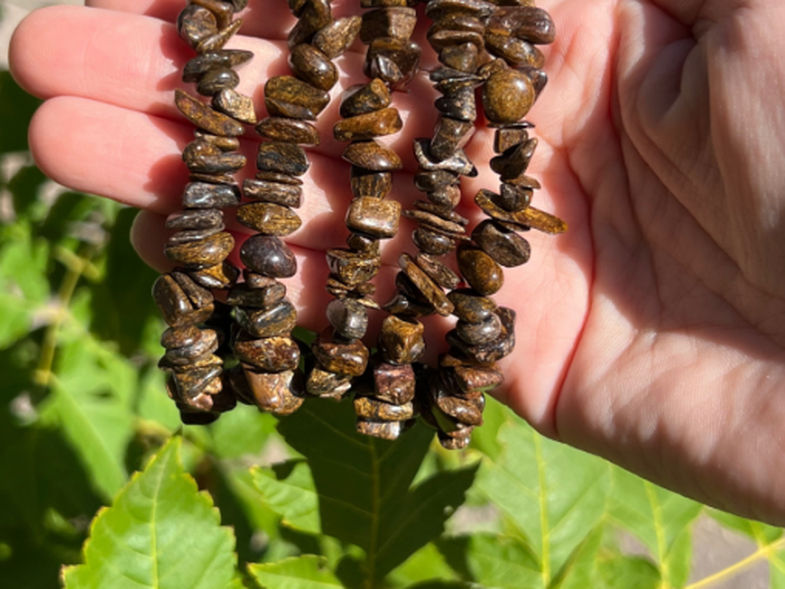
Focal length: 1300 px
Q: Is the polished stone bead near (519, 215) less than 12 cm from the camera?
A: no
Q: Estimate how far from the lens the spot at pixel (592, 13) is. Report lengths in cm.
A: 23.2 cm
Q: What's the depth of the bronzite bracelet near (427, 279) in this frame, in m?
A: 0.210 m
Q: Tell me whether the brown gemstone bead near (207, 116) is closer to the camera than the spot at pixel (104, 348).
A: yes
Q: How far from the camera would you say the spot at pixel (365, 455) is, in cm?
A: 20.9 cm
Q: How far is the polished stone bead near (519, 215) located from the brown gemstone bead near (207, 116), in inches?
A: 2.1 in
